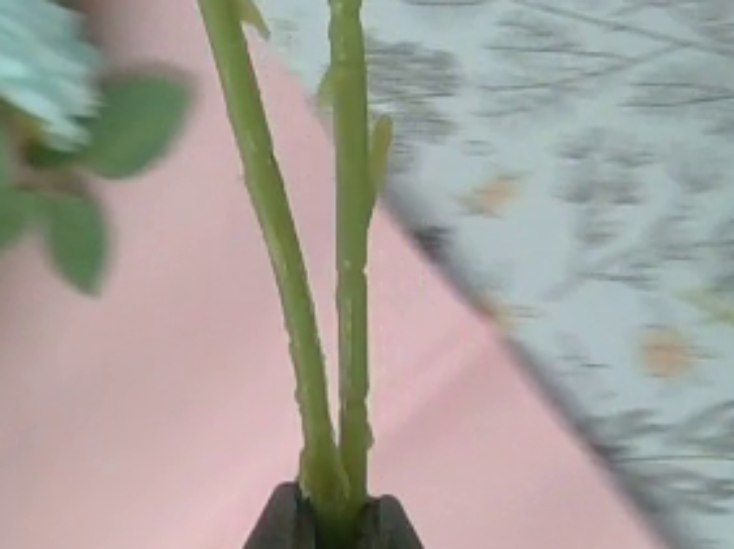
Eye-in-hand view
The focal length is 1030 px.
distance from camera to point x=42, y=170 - 40.6cm.
straight-line distance point x=607, y=11 to point x=435, y=16 - 5.8cm.
viewer distance to point x=717, y=175 - 32.2cm.
point x=493, y=344 to point x=717, y=175 straight line - 8.9cm.
point x=540, y=365 distance from viewpoint - 34.3cm.
spatial distance point x=678, y=417 to point x=42, y=170 - 25.6cm.
lens-to-point x=493, y=344 distance - 34.8cm.
